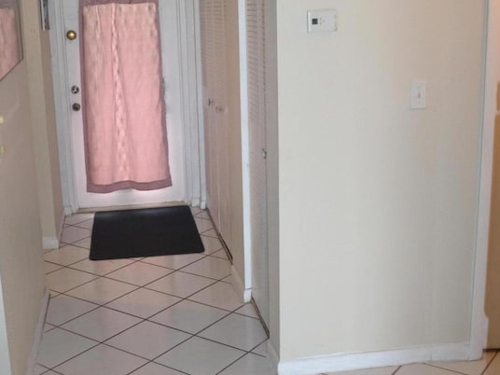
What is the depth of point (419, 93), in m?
2.74
